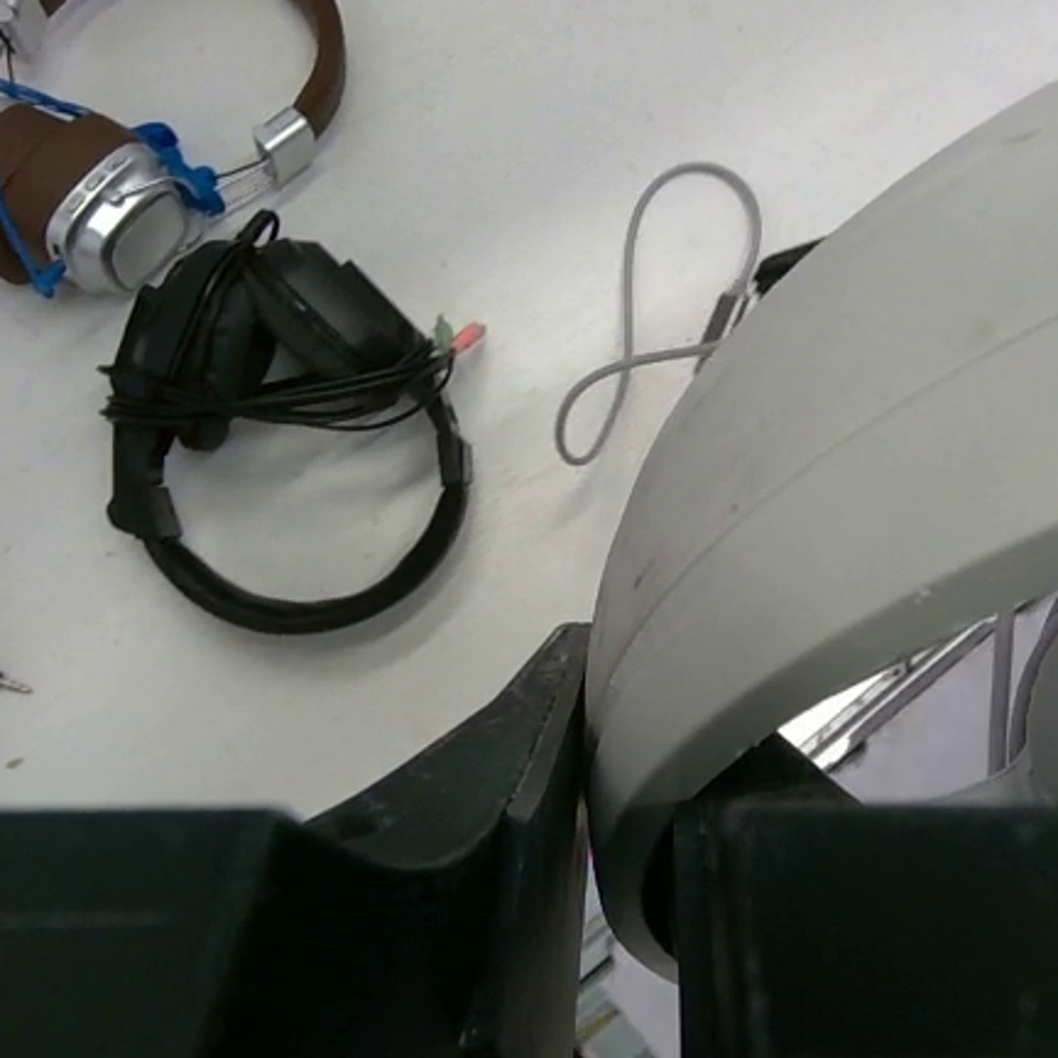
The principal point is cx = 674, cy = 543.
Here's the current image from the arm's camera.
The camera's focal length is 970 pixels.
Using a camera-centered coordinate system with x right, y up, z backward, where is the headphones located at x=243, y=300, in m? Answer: [-0.187, 0.106, -0.415]
